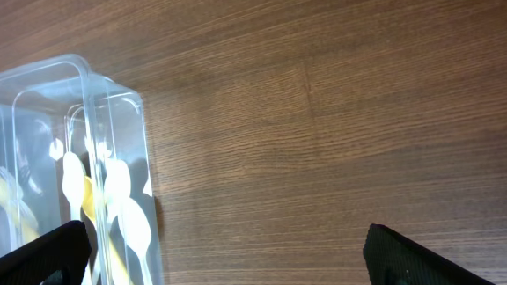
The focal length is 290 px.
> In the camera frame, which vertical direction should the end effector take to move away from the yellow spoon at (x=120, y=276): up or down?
up
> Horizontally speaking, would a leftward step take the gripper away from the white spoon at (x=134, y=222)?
no
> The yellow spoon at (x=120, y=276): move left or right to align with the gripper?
right
